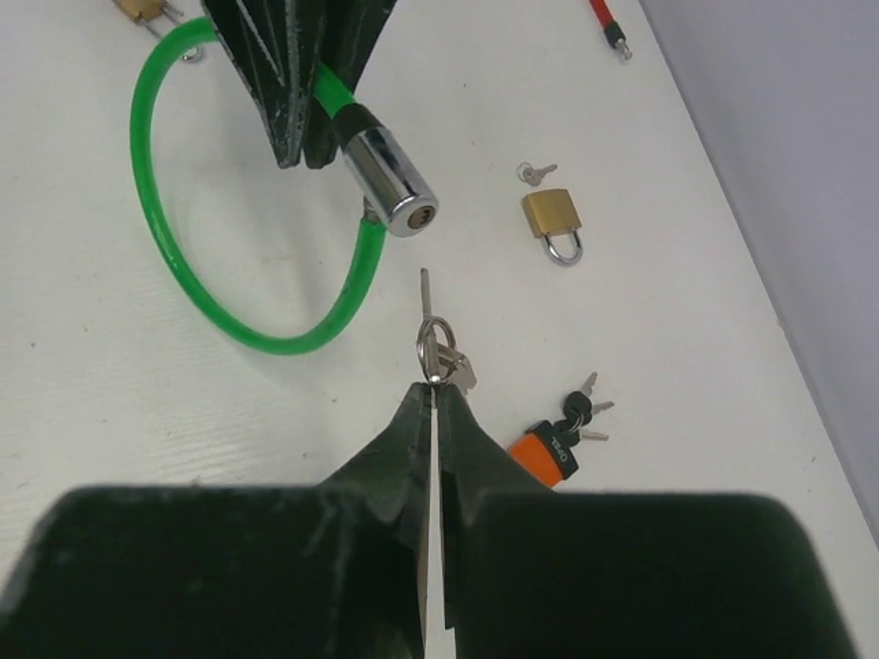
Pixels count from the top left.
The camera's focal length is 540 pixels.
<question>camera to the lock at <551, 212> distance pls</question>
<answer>Approximately 0.484 meters</answer>
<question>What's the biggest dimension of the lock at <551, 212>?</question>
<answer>Approximately 0.072 meters</answer>
